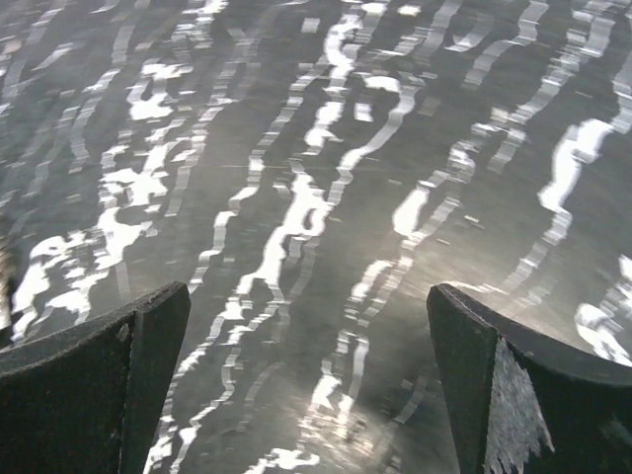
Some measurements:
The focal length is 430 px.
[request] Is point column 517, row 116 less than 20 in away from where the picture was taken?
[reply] yep
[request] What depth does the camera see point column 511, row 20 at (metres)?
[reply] Point column 511, row 20 sits about 0.232 m away.
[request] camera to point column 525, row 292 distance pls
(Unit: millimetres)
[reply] 203 mm.
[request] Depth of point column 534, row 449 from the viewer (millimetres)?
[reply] About 74 mm from the camera.
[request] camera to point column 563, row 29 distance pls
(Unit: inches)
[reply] About 8.8 in from the camera.
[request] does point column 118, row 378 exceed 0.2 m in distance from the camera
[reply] nope
